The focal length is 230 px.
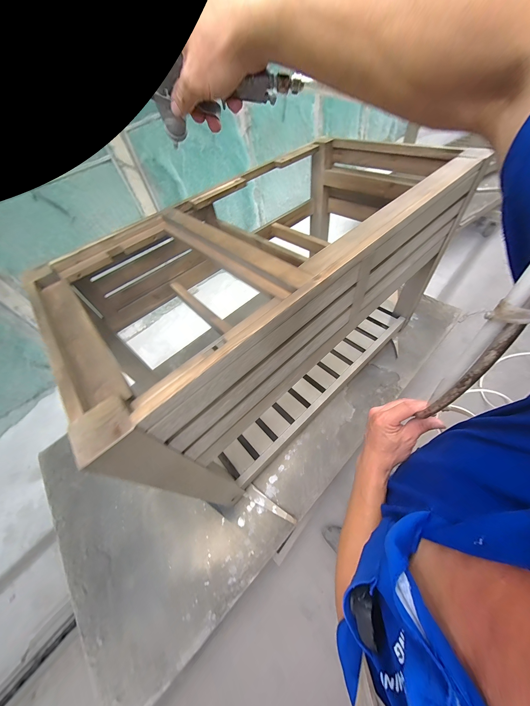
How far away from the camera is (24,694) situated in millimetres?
910

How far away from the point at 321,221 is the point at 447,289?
151.5 centimetres

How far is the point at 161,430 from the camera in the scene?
1.151 ft

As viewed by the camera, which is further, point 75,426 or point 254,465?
point 254,465

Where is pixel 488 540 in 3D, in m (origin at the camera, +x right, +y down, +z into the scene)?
(0.156, 0.131, 0.162)

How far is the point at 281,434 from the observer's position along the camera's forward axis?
0.900m

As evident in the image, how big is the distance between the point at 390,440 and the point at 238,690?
1.218 meters

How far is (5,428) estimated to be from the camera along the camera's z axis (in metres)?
1.610

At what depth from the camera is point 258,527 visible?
2.733ft

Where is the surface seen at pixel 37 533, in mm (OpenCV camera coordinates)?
(-1264, 1002, 1286)

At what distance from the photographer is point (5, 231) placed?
1.284 m

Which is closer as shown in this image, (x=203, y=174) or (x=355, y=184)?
(x=355, y=184)

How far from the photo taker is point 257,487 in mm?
898

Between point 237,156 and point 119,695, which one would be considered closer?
point 119,695

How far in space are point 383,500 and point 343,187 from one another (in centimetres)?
110.7

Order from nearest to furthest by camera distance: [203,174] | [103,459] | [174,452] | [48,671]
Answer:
1. [103,459]
2. [174,452]
3. [48,671]
4. [203,174]

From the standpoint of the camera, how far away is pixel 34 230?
4.441ft

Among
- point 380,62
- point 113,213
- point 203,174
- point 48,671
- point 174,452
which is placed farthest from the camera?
point 203,174

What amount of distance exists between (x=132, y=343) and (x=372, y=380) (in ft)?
6.210

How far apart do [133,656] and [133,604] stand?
112 millimetres

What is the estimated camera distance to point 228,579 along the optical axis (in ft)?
2.507

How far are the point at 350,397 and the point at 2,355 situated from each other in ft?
7.042

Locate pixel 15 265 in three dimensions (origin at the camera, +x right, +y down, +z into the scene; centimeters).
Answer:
(-149.4, -52.5, 138.6)
